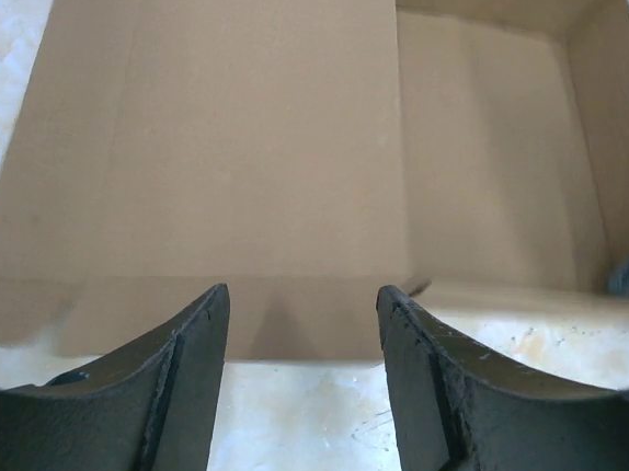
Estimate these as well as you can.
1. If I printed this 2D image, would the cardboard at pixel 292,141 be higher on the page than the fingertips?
Yes.
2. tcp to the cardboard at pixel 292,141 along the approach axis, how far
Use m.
It's 0.122 m.
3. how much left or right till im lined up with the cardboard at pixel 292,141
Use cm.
Maybe 1.0 cm left.
